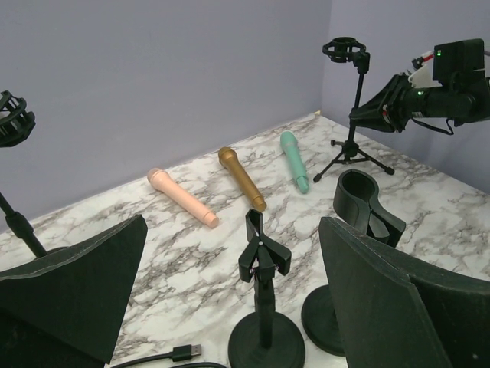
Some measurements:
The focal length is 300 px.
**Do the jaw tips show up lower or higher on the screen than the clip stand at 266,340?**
higher

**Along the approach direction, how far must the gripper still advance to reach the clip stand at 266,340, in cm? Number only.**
1.8

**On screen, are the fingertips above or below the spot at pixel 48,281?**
above

